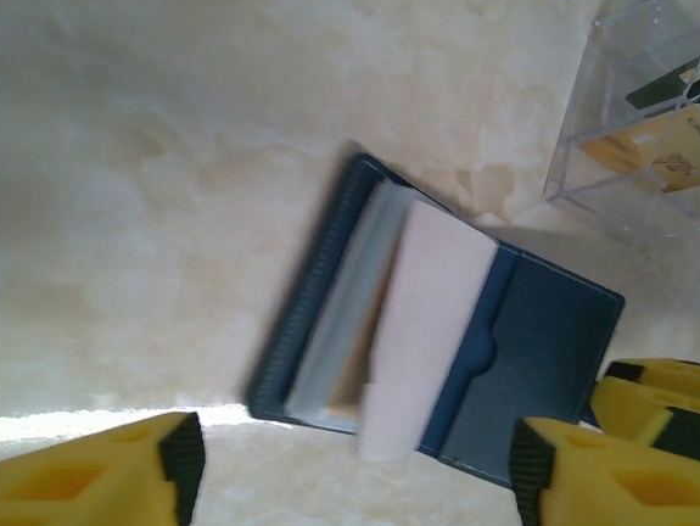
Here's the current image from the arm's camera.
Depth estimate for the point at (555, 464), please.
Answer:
Roughly 7.9 centimetres from the viewpoint.
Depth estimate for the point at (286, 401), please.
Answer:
Roughly 17.4 centimetres from the viewpoint.
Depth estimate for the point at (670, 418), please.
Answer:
Roughly 18.8 centimetres from the viewpoint.
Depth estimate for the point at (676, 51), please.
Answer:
Roughly 21.9 centimetres from the viewpoint.
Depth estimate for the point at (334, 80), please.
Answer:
Roughly 16.9 centimetres from the viewpoint.
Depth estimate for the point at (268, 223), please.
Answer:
Roughly 16.6 centimetres from the viewpoint.
